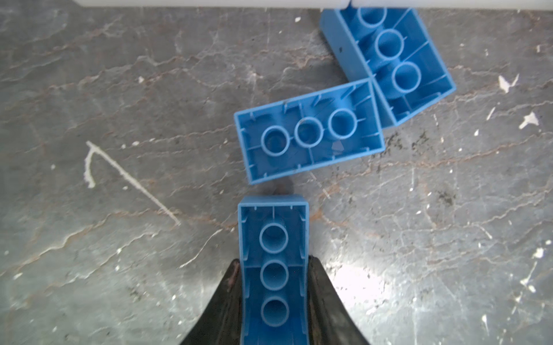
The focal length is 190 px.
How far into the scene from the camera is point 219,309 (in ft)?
0.206

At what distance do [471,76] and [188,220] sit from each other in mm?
180

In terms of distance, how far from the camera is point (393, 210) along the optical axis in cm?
11.2

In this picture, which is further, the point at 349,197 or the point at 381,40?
the point at 349,197

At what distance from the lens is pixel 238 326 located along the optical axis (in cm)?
8.0

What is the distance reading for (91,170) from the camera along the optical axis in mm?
113

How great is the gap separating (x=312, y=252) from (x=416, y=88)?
0.097m

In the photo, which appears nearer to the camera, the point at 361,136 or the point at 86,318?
the point at 361,136

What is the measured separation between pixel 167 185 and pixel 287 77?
0.299 feet

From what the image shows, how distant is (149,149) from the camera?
11.2 cm

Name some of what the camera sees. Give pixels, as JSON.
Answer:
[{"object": "blue lego", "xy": [274, 236]}]

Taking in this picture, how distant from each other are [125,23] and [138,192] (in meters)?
0.091

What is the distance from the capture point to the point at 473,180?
0.112m

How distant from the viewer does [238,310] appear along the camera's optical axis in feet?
0.270

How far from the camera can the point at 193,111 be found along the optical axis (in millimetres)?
112

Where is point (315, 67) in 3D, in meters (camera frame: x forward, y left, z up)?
(0.110, -0.023, 0.051)

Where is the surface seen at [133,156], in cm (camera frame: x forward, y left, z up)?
(11.3, 8.3, 0.4)
